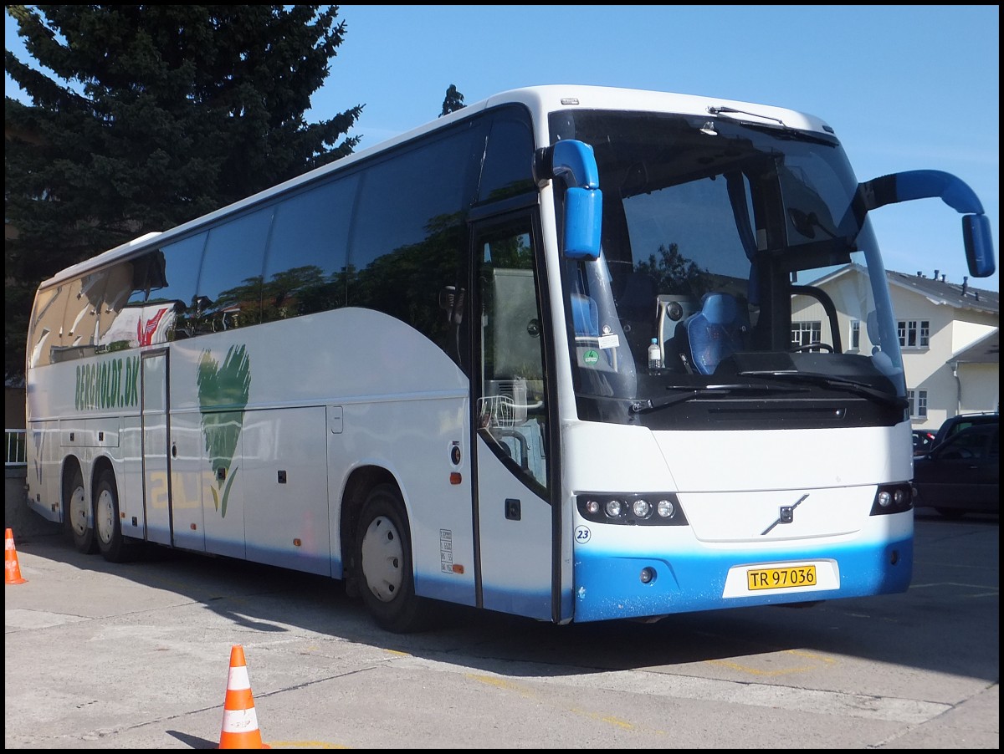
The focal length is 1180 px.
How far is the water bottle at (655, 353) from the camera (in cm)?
707.0
